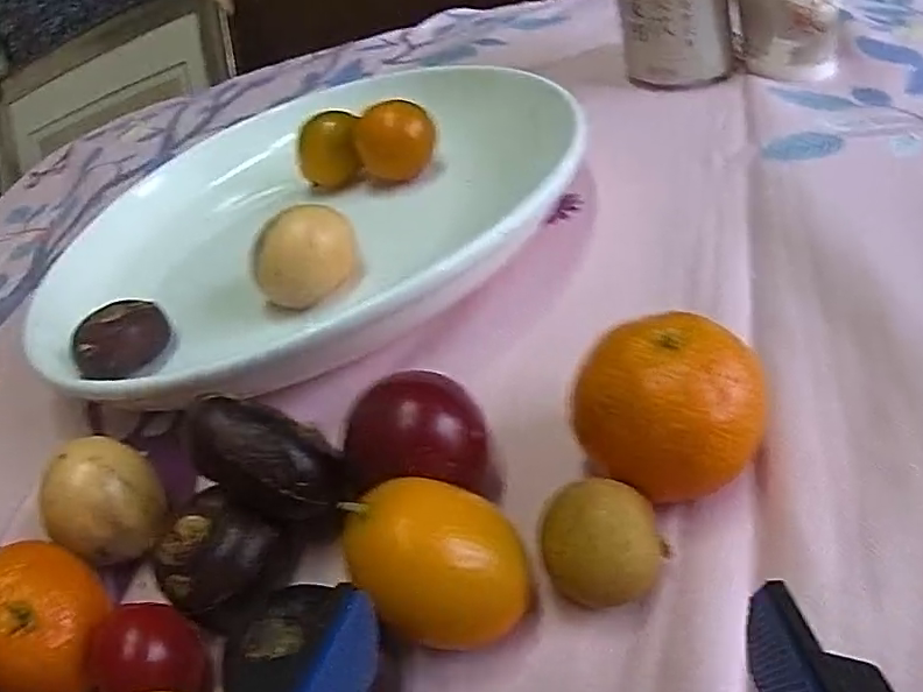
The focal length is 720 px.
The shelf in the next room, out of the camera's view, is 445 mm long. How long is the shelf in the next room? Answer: 445 mm
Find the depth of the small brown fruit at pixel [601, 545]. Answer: 6 inches
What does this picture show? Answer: A gripper is over a table with a pink patterned cloth, where assorted small fruits lie in front of and inside a pale oval dish.
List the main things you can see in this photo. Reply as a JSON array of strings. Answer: ["pale oval dish", "orange citrus fruits", "small yellow-orange fruits", "round red fruits", "dark brown oval items", "small round tan fruits", "pink patterned tablecloth", "containers in the background", "gripper fingertips"]
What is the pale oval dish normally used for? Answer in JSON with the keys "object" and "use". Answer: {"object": "pale oval dish", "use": "holding or serving food"}
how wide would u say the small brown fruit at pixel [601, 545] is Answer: 1 inch
